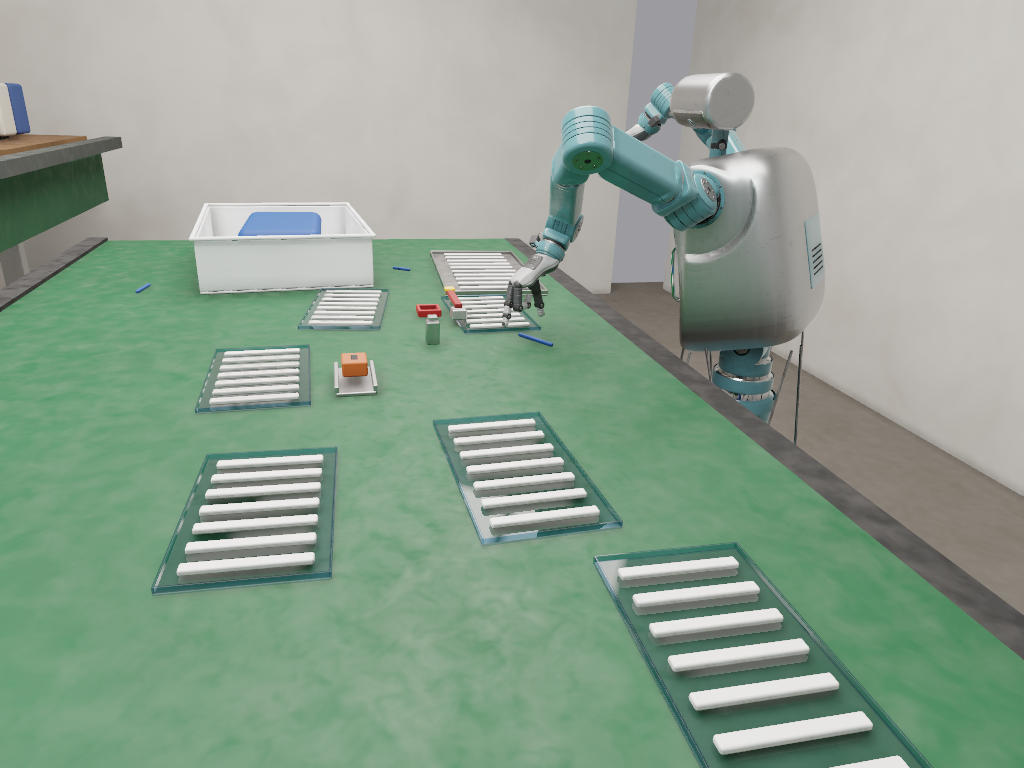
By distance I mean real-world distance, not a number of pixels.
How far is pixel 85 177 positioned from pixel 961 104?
366.1cm

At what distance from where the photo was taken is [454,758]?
0.562 meters

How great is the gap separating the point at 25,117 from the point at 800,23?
3.788 metres

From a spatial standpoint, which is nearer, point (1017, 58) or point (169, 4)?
point (1017, 58)

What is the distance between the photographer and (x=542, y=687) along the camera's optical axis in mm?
634

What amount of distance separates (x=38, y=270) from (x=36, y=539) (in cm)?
143.5

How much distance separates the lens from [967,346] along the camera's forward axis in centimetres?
269.1

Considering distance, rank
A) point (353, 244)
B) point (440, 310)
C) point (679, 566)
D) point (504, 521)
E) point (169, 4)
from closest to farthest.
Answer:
point (679, 566), point (504, 521), point (440, 310), point (353, 244), point (169, 4)

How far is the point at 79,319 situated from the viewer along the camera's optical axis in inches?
62.02

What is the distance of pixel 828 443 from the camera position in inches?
111.93

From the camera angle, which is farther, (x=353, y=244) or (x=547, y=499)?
(x=353, y=244)

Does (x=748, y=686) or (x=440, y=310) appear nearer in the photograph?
(x=748, y=686)

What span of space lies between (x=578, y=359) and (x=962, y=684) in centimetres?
90.9

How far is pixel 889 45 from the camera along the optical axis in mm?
2984

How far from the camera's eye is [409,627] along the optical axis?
2.294 ft

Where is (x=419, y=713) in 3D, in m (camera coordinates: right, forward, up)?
(-0.079, 0.602, -0.281)

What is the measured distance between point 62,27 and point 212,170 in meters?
0.964

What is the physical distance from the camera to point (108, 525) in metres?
0.842

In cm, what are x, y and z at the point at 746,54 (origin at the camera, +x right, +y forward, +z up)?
(132.9, 399.9, 186.8)

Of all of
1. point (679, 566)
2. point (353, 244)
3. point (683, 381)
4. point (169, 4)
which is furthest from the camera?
point (169, 4)

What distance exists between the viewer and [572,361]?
1443 millimetres

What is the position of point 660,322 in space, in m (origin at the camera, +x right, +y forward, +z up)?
(0.918, 4.358, 0.380)

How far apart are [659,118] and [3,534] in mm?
1662
